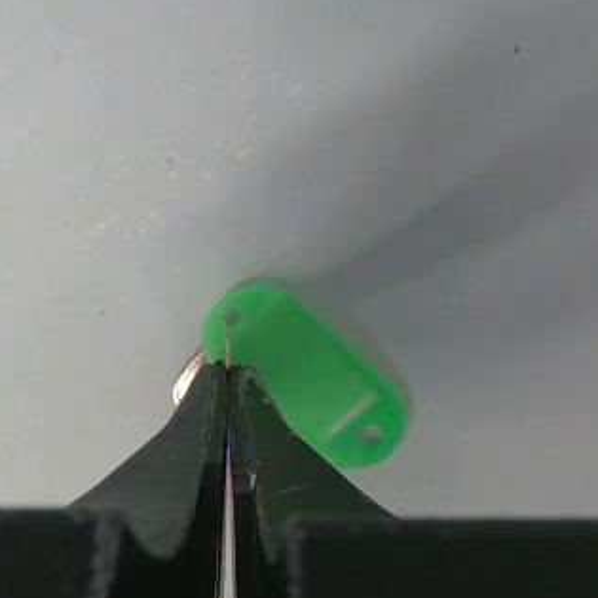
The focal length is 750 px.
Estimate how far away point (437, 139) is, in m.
0.14
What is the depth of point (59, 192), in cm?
15.3
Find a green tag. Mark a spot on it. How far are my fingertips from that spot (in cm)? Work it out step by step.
Where the fingertips would meet: at (228, 381), depth ≈ 14.9 cm
Green tag: at (333, 397), depth ≈ 15.3 cm
Ahead = object depth − fingertip depth = 15.3 − 14.9 = 0.4 cm
Right of the fingertips ≈ 2.2 cm
Down from the fingertips ≈ 0.4 cm
Total distance = √(ahead² + right² + down²) = √(0.4² + 2.2² + 0.4²) = 2.3 cm
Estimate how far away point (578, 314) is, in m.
0.14
